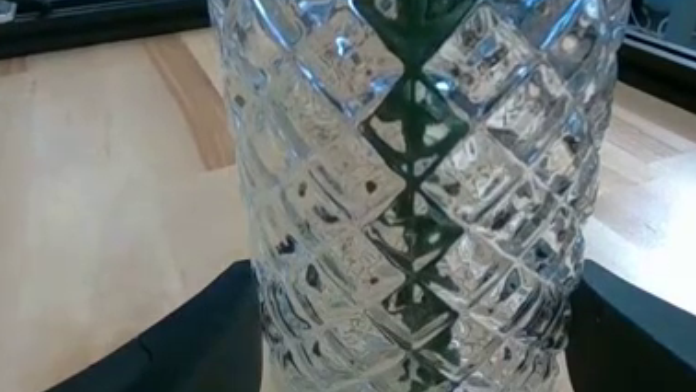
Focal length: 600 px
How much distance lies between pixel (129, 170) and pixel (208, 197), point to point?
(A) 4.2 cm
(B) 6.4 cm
A
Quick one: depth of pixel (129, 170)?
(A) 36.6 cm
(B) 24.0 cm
B
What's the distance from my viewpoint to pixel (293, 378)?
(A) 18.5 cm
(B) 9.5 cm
B
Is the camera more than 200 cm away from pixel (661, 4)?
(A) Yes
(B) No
A
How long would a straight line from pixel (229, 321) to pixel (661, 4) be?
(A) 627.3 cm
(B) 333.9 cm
B
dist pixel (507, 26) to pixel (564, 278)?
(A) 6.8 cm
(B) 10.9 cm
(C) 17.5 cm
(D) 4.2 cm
D
